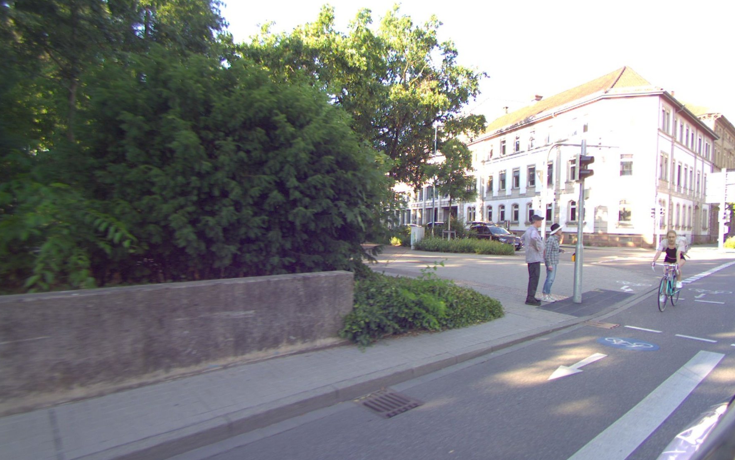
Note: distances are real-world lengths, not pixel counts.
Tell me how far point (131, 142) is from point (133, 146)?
212mm

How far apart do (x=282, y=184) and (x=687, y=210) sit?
48781mm

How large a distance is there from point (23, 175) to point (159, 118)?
169 cm

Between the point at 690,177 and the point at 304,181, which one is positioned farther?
the point at 690,177

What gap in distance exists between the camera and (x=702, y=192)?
4503cm

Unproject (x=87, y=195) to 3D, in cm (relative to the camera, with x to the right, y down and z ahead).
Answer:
(-333, -40, 484)

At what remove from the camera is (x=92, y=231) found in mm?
4389

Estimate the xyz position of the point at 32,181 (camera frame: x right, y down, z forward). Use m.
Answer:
(-3.89, -0.55, 4.71)

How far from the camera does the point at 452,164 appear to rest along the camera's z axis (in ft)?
76.6

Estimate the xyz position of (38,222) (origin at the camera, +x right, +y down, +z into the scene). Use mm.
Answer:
(-3087, -70, 3808)

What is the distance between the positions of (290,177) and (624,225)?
1433 inches

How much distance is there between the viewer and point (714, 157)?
48.2 m

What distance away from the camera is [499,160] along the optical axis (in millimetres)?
49077

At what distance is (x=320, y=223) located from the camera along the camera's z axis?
557 cm

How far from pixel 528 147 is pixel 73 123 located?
44363 millimetres

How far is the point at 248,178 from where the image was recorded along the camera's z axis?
5.08m

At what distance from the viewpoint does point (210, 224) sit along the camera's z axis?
4741 mm

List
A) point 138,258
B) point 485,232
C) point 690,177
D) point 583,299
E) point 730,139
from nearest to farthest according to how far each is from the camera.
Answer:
point 138,258
point 583,299
point 485,232
point 690,177
point 730,139

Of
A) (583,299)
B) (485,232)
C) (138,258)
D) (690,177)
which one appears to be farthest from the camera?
(690,177)

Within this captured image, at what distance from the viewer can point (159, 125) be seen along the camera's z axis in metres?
4.90

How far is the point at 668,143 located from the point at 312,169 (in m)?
39.7

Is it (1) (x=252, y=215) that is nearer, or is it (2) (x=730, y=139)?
(1) (x=252, y=215)

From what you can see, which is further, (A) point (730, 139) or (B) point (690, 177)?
(A) point (730, 139)
